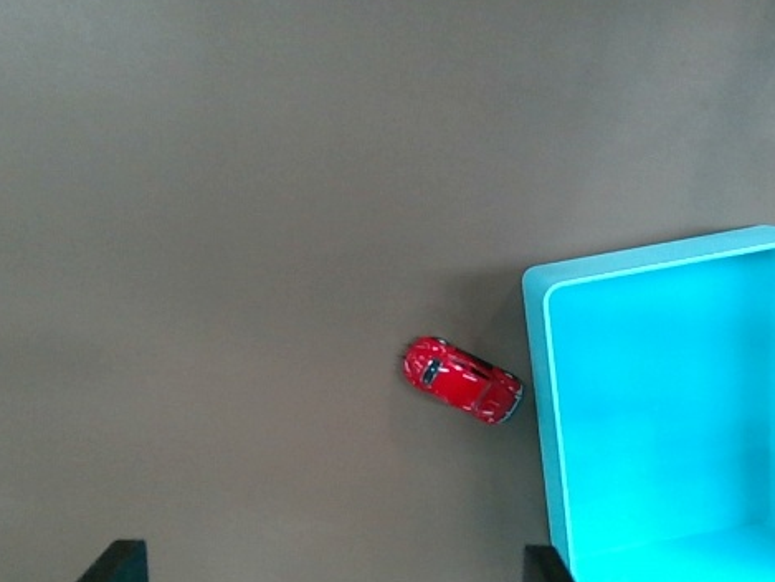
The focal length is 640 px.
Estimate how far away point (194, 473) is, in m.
0.593
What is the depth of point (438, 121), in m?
0.515
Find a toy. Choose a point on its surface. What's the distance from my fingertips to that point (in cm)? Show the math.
Where the fingertips would meet: at (341, 557), depth ≈ 16.4 cm
Toy: at (463, 381), depth ≈ 54.7 cm
Ahead = object depth − fingertip depth = 54.7 − 16.4 = 38.3 cm
Right of the fingertips ≈ 7.9 cm
Down from the fingertips ≈ -1.2 cm
Straight-line distance = √(ahead² + right² + down²) = √(38.3² + 7.9² + (-1.2)²) = 39.1 cm
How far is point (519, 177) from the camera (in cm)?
53.1
